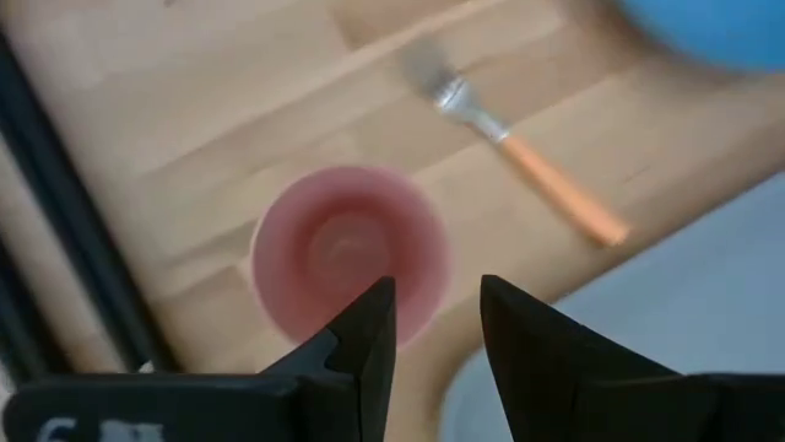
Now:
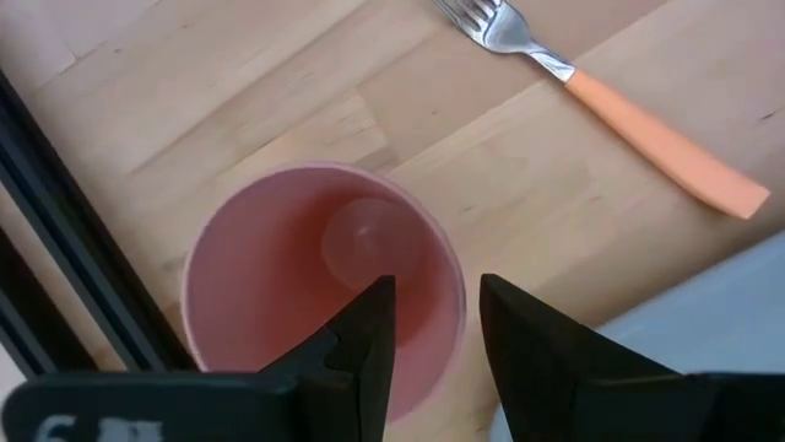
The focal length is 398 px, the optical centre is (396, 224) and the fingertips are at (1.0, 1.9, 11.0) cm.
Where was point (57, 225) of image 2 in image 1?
[67, 217]
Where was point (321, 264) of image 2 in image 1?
[310, 263]
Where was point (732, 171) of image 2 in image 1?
[604, 213]
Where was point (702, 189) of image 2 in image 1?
[587, 225]
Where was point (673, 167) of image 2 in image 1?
[569, 207]
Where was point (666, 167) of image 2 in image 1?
[564, 207]
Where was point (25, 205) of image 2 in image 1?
[41, 196]
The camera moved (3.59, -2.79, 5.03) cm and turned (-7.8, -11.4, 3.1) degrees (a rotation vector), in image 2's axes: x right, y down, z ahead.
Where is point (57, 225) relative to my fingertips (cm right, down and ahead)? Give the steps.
In image 1: (67, 217)
Lens distortion: small
With the camera's turn undone = (67, 217) rotated by (7.8, 11.4, -3.1) degrees = (180, 180)
Shift in x = 180 - 57 = 123 px
Pixels from centre = 180 - 396 = -216 px
Depth = (focal length * move right - pixels from centre * move ahead) / shift = (398 * 3.59 - (-216) * 5.03) / 123 = (1428.82 - (-1086.48)) / 123 = 2515.3 / 123 = 20.4 cm
Right of the camera ~ -17.6 cm
Down from the camera ~ 0.0 cm
From the fingertips = (right, down, depth) - fingertips = (-17.6, 0.0, 20.4) - (1.0, 1.9, 11.0) = (-18.6, -1.9, 9.4) cm
Between the fingers? no
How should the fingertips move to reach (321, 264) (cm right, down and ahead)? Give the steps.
In image 1: (310, 263)
Lens distortion: small
With the camera's turn undone = (310, 263) rotated by (7.8, 11.4, -3.1) degrees = (391, 211)
Shift in x = 391 - 321 = 70 px
Pixels from centre = 391 - 396 = -5 px
Depth = (focal length * move right - pixels from centre * move ahead) / shift = (398 * 3.59 - (-5) * 5.03) / 70 = (1428.82 - (-25.15)) / 70 = 1453.97 / 70 = 20.8 cm
Right of the camera = (x - centre x) * depth / focal length = (321 - 396) * 20.8 / 398 = -3.9 cm
Down from the camera = (y - centre y) * depth / focal length = (264 - 224) * 20.8 / 398 = 2.1 cm
From the fingertips = (right, down, depth) - fingertips = (-3.9, 2.1, 20.8) - (1.0, 1.9, 11.0) = (-4.9, 0.2, 9.8) cm
Between the fingers? no
